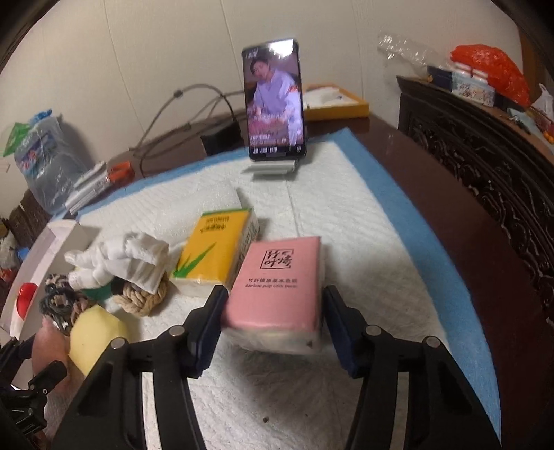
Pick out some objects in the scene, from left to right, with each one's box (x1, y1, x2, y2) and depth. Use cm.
- white glove: [65, 233, 169, 294]; 12.7 cm
- white absorbent pad: [80, 130, 500, 450]; 14.5 cm
- beige rope knot: [113, 275, 168, 317]; 13.1 cm
- yellow tissue pack: [171, 208, 259, 297]; 14.3 cm
- smartphone: [242, 39, 306, 161]; 23.5 cm
- white phone stand: [242, 160, 298, 176]; 23.8 cm
- yellow tray: [304, 83, 369, 122]; 34.1 cm

